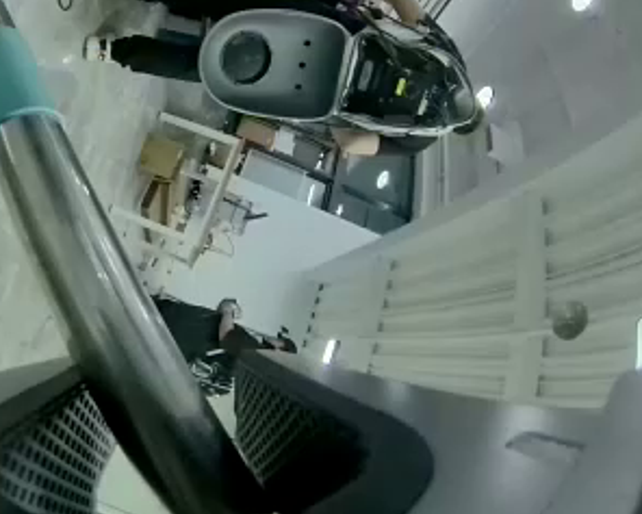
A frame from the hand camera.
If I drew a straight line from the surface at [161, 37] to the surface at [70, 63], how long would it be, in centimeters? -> The Euclidean distance from the surface at [161, 37] to the surface at [70, 63] measures 87.3 centimeters.
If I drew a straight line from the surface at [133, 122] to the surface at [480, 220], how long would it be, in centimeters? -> The Euclidean distance from the surface at [133, 122] to the surface at [480, 220] measures 279.6 centimeters.
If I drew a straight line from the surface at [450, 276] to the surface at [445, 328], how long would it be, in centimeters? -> The Euclidean distance from the surface at [450, 276] to the surface at [445, 328] measures 45.9 centimeters.
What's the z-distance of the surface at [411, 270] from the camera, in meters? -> The camera is separated from the surface at [411, 270] by 3.731 meters.
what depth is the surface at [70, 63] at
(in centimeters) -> The surface at [70, 63] has a depth from the camera of 76.8 centimeters.
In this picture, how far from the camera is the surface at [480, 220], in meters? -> From the viewpoint of this photo, the surface at [480, 220] is 2.881 meters away.
